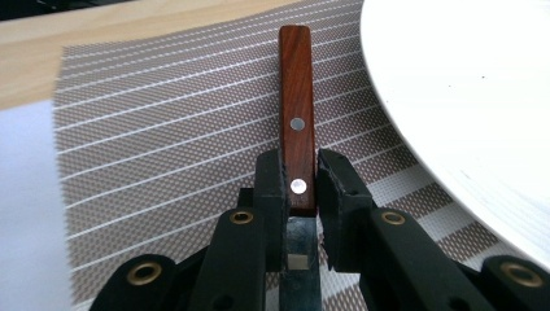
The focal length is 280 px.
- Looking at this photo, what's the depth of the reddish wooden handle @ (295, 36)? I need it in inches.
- 4.7 in.
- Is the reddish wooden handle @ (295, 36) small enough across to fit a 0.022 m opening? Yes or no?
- yes
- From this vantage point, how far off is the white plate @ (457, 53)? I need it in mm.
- It's 161 mm away.
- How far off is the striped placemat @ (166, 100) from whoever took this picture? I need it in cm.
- 14.0 cm from the camera.
